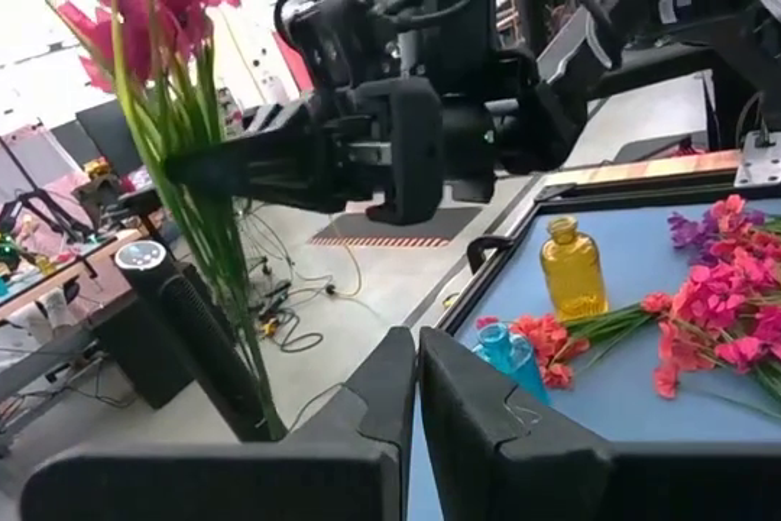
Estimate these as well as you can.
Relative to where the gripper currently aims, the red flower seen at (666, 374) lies 266 mm to the right and 191 mm down.
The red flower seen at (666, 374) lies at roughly 439 mm from the camera.
